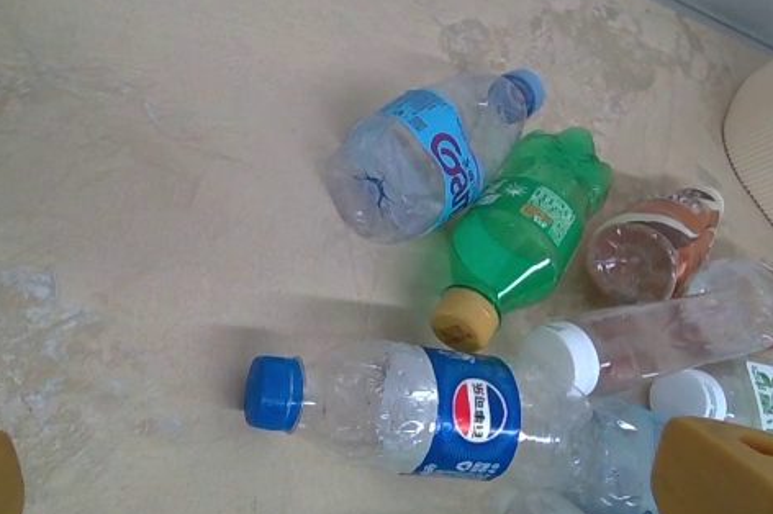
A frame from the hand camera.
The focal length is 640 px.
Operator: With col = 1 - int(2 * x / width), which index would the green bottle at <519, 229> get, column 1 or column 0?
A. column 1
B. column 0
Robot: B. column 0
Operator: Scanning upward from the bottom edge of the image, which of the Pepsi bottle at <462, 426> or the green bottle at <519, 229> do you hit first?
A. the Pepsi bottle
B. the green bottle
Robot: A. the Pepsi bottle
Operator: If y counts upward from the bottom of the image, does min(y of the blue label at <452, 143>, y of the green bottle at <519, 229>) equal the y of the blue label at <452, 143>?
A. no
B. yes
Robot: A. no
